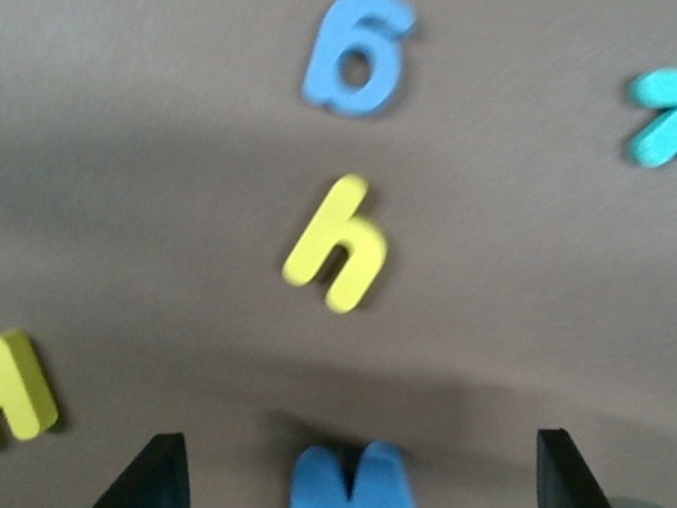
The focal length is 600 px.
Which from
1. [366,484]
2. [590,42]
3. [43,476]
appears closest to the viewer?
[590,42]

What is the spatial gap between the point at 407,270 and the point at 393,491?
0.213 ft

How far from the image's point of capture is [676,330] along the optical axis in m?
0.17

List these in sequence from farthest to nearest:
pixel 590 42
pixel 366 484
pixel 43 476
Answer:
pixel 43 476 → pixel 366 484 → pixel 590 42

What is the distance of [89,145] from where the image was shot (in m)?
0.18

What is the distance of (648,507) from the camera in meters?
0.17

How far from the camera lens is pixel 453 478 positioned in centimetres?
18.1

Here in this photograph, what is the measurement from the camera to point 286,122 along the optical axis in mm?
172

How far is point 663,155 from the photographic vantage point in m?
0.15

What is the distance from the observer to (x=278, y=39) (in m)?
0.17

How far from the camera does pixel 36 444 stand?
19.8cm

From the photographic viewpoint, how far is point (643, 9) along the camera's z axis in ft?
0.50

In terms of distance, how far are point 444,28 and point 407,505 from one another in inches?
5.46

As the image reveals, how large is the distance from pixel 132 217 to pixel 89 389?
0.06 meters

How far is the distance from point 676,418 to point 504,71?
0.11m

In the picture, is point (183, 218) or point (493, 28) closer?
point (493, 28)

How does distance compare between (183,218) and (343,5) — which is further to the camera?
(183,218)

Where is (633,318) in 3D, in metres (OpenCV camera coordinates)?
(0.086, 0.019, 0.166)

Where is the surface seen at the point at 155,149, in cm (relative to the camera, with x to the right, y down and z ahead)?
(-5.3, -3.1, 17.8)

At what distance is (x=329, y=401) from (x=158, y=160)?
0.09m

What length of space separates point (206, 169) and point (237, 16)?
4.5 centimetres

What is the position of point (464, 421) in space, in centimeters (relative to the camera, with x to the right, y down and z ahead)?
(3.8, 5.0, 17.8)

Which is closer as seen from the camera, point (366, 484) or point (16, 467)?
point (366, 484)
